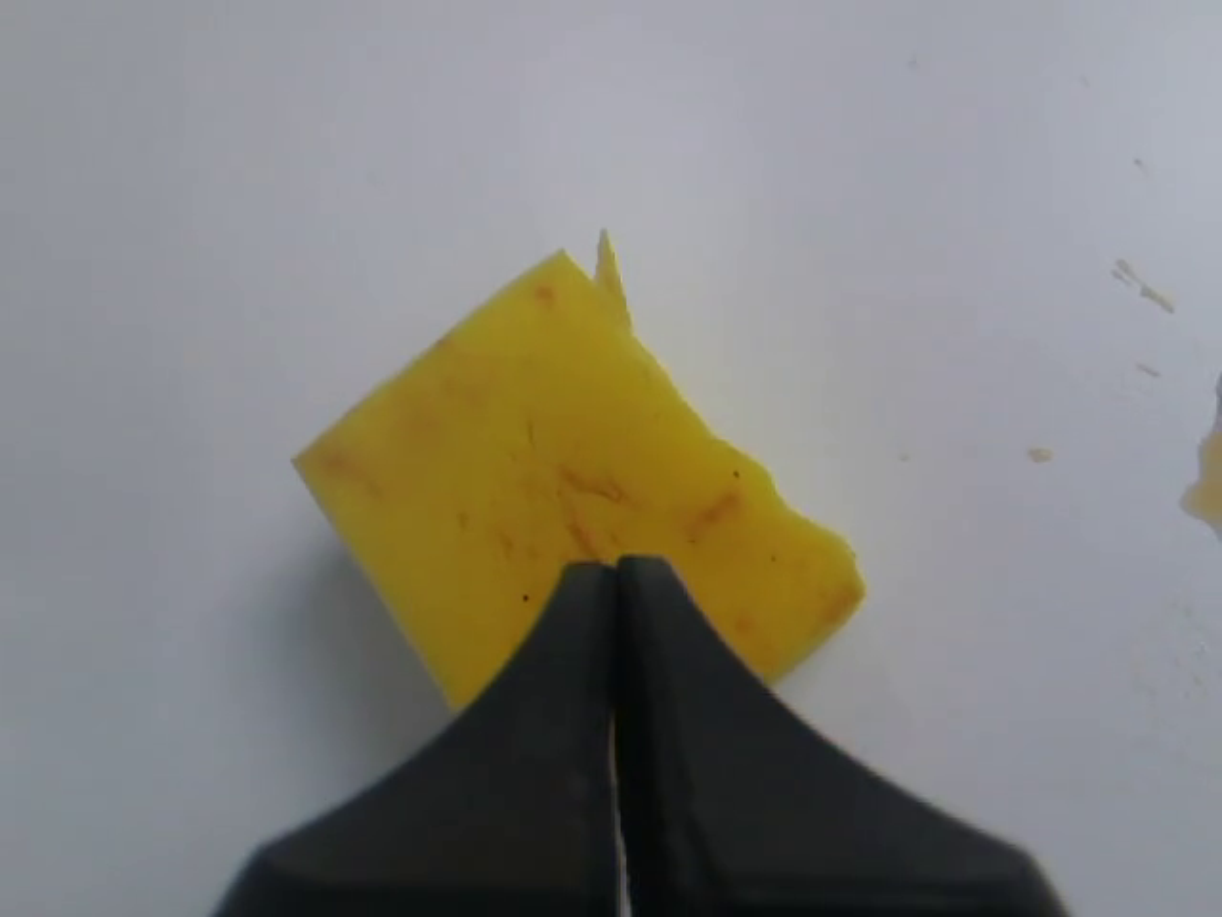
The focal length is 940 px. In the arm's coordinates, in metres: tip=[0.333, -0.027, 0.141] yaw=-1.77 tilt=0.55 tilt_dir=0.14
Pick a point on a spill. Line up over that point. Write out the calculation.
Spill: at (1203, 497)
Going straight down, the gripper lands at: (724, 607)
Offset right in the image: about 0.132 m
Offset up in the image: about 0.032 m
Image right, in the arm's axes = (cos(yaw), sin(yaw)) = (cos(-1.77), sin(-1.77)) = (-0.198, -0.980)
Image up, in the arm's axes = (-sin(yaw), cos(yaw)) = (0.980, -0.198)
Move = offset right * image right + offset up * image up = 0.132 * (-0.198, -0.980) + 0.032 * (0.980, -0.198) = (0.005, -0.136) m
Goal = tip + move = (0.333, -0.027) + (0.005, -0.136) = (0.338, -0.163) m
Distance to move = sqrt(0.005^2 + (-0.136)^2) = 0.136 m
Already lined up (within 0.02 m)? 0.136 >= 0.02, so no
